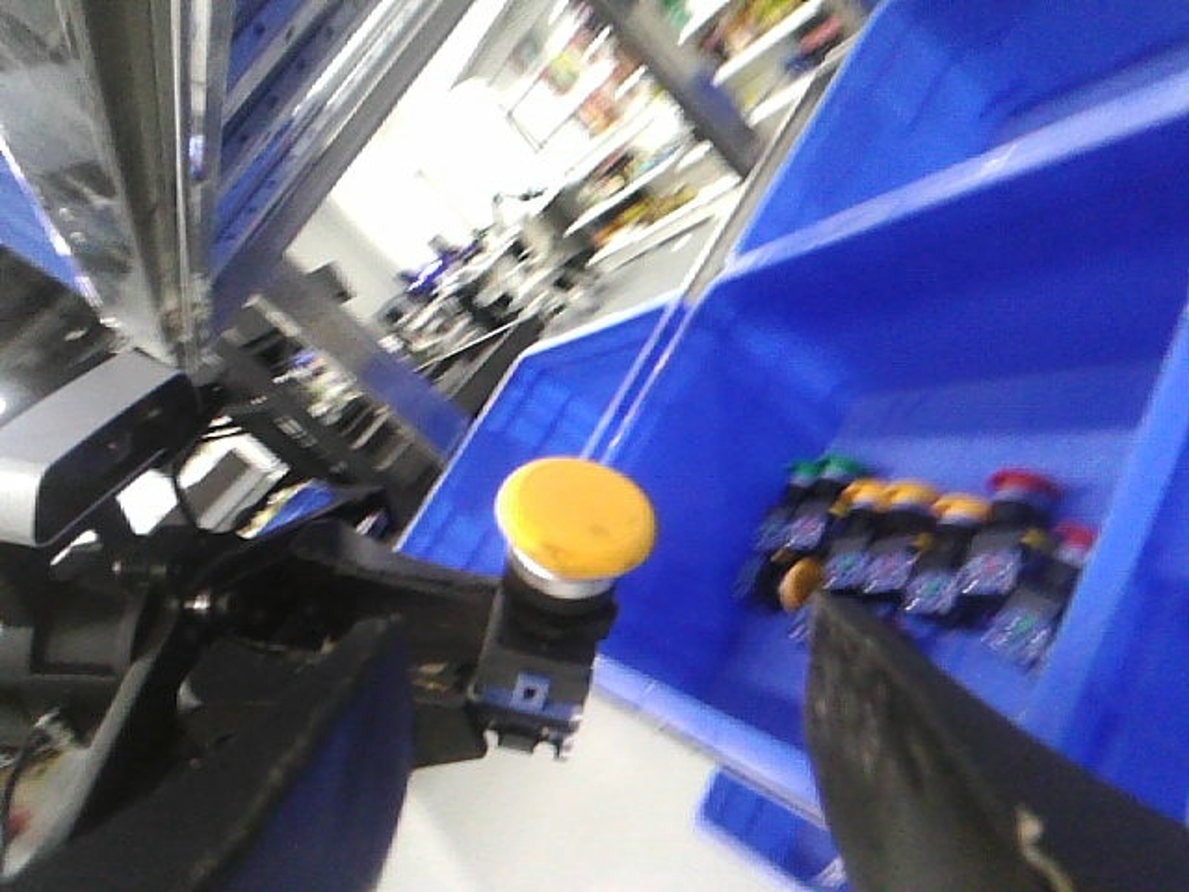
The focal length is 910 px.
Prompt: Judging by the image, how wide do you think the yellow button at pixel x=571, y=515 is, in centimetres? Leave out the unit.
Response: 3.6

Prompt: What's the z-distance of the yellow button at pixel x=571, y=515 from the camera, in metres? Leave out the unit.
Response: 0.205

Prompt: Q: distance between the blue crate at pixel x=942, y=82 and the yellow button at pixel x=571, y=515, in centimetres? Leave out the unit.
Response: 73.5

